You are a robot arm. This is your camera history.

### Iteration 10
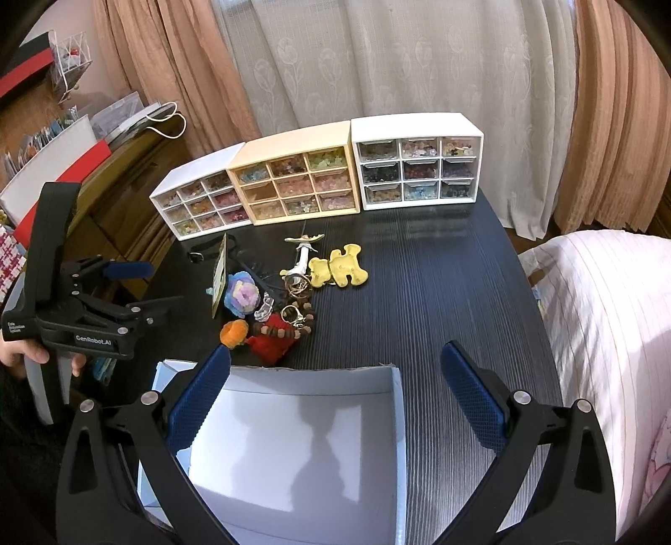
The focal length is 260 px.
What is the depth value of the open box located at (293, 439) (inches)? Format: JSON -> {"estimate_in": 7.7}
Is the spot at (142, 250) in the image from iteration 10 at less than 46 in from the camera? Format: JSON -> {"estimate": true}

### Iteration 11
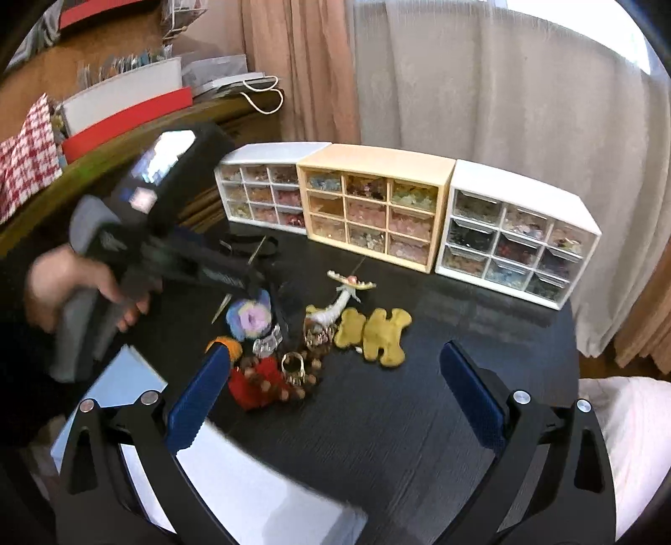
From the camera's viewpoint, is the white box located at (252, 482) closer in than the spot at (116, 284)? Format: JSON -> {"estimate": false}
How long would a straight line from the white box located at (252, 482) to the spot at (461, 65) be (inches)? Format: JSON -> {"estimate_in": 35.7}
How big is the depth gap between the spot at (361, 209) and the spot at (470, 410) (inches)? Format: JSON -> {"estimate_in": 9.1}
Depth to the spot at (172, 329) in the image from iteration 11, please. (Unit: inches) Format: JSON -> {"estimate_in": 10.3}
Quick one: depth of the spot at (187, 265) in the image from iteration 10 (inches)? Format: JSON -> {"estimate_in": 15.6}

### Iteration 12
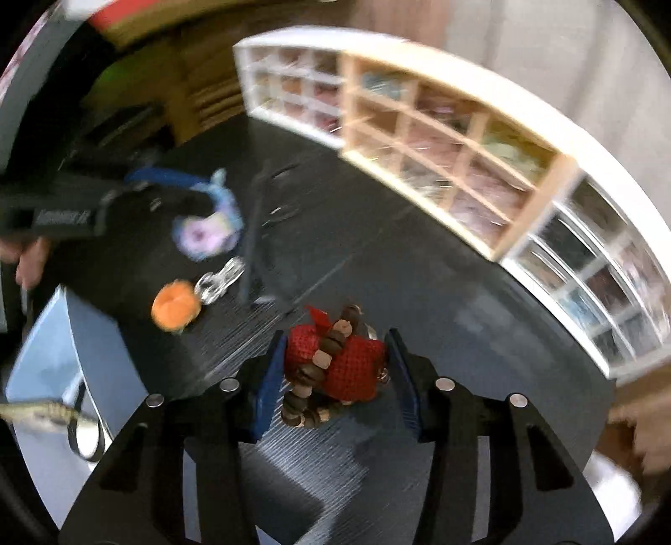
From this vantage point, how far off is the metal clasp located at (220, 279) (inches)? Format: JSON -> {"estimate_in": 6.5}
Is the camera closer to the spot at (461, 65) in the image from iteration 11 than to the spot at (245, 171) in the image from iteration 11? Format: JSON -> {"estimate": false}
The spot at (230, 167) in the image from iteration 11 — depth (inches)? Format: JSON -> {"estimate_in": 14.6}
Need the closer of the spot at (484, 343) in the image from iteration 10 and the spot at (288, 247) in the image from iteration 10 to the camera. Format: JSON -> {"estimate": "spot at (484, 343) in the image from iteration 10"}
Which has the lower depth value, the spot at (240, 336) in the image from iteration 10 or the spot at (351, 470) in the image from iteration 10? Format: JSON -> {"estimate": "spot at (351, 470) in the image from iteration 10"}
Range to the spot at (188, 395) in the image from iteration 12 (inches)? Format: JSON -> {"estimate_in": 5.3}
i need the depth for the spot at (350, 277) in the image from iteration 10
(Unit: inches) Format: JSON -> {"estimate_in": 12.1}
